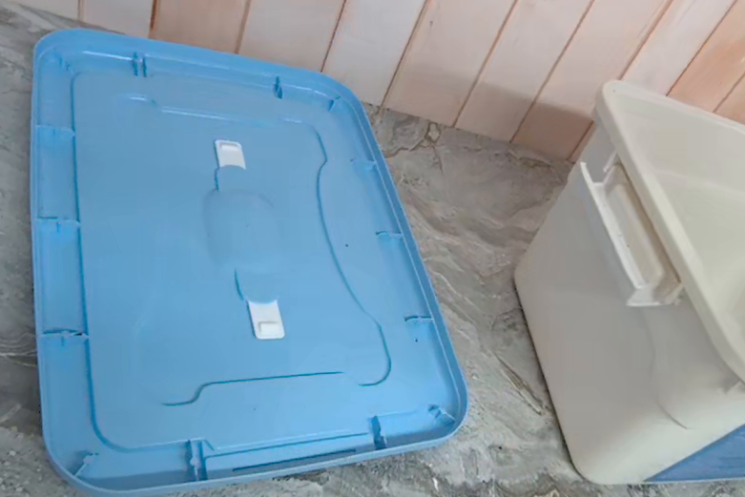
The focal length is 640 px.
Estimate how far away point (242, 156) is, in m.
0.48
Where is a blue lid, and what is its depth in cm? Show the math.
Pixel: (240, 334)
Opposite edges: (34, 267), (414, 241)
Size in the image = sqrt((414 - 34)^2 + (267 - 241)^2) = 381 px
True size ≈ 24.9 cm
Depth = focal length * true size / size in the image = 640 * 24.9 / 381 = 41.8 cm
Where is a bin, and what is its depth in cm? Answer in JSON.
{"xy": [667, 242], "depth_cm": 36.6}
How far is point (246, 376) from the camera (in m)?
0.38
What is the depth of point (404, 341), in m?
0.45
